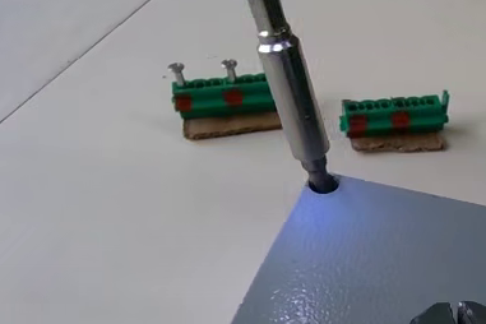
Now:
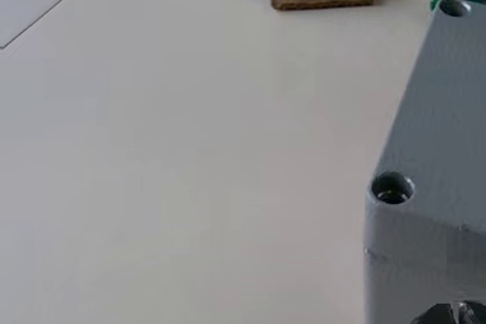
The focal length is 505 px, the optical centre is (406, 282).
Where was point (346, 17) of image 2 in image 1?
[259, 142]
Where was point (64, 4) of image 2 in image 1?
out of view
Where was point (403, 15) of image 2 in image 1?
hidden
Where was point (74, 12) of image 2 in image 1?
out of view
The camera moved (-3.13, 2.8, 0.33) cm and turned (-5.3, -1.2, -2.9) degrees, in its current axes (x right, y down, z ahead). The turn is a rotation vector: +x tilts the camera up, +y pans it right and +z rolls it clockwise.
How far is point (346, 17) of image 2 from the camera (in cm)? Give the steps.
In image 1: (259, 142)
Lens distortion: small
With the camera's turn undone = (259, 142) rotated by (5.3, 1.2, 2.9) degrees = (275, 84)
Disparity in x = 275 - 346 = -71 px
Pixels from centre = 275 - 406 = -131 px
Depth = (focal length · move right - pixels from centre · move ahead) / disparity = (505 · (-3.13) - (-131) · 0.33) / (-71) = (-1580.65 - (-43.23)) / (-71) = -1537.42 / (-71) = 21.7 cm
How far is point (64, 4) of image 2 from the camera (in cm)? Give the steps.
In image 1: out of view, so can't triangulate
Depth ≈ 20.0 cm
